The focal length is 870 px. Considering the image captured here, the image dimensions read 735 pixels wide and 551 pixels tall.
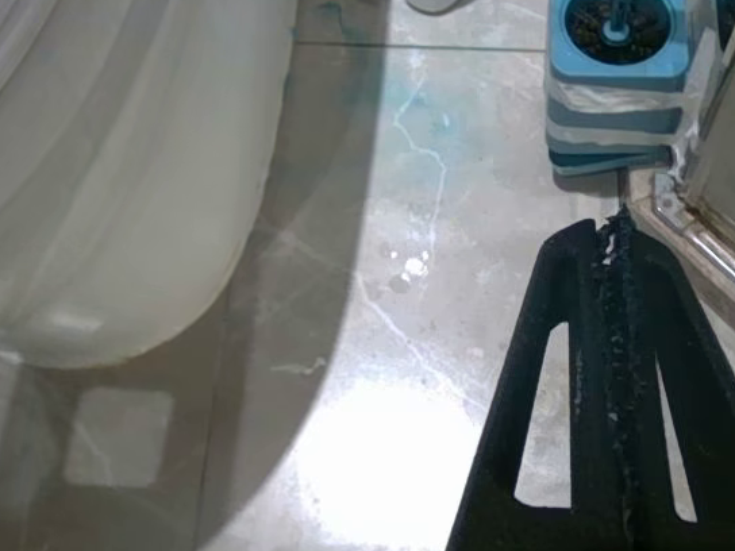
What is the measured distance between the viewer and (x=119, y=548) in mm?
697

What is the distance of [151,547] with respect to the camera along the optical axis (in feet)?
2.27

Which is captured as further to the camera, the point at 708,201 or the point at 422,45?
the point at 422,45

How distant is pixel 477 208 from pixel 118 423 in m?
0.34

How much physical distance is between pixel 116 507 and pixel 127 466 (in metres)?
0.03

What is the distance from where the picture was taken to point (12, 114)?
30.5cm

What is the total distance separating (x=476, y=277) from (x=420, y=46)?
0.807 ft

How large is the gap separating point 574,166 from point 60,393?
46.0cm

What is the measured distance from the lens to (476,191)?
76.2cm

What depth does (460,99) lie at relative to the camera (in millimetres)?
804

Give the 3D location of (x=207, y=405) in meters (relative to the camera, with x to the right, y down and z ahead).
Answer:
(-0.125, 0.105, 0.729)

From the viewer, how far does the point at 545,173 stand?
0.76 metres

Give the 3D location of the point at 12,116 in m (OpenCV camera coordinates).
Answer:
(-0.112, -0.051, 0.305)

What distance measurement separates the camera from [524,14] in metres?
0.84

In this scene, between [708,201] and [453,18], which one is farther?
[453,18]

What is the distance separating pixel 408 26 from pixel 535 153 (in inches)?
7.36

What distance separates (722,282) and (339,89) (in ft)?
1.29

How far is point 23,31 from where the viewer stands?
0.936 ft

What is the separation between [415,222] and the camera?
29.93 inches

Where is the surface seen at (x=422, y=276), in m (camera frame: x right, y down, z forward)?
(0.048, 0.000, 0.740)
